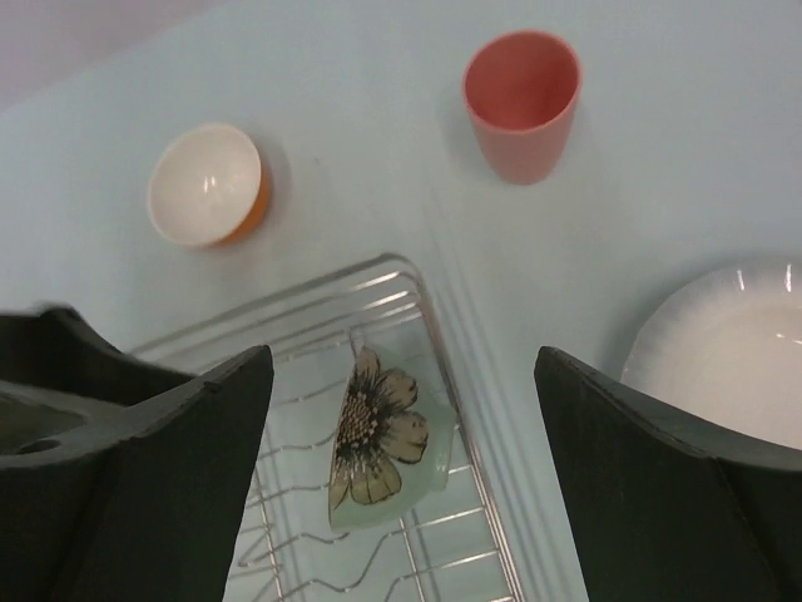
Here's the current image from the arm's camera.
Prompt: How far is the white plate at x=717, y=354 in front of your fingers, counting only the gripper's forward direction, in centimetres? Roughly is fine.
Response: The gripper's remaining advance to be level with the white plate at x=717, y=354 is 10 cm.

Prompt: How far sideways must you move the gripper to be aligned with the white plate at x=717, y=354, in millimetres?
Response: The TCP must translate sideways to align with the white plate at x=717, y=354, by 221 mm to the right.

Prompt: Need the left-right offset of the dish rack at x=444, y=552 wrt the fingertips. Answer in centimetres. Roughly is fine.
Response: The arm's lateral step to align the jaws with the dish rack at x=444, y=552 is 3 cm to the right.

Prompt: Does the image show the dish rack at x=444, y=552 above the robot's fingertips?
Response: No.

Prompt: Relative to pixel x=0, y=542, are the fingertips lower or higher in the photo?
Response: The fingertips are higher in the photo.

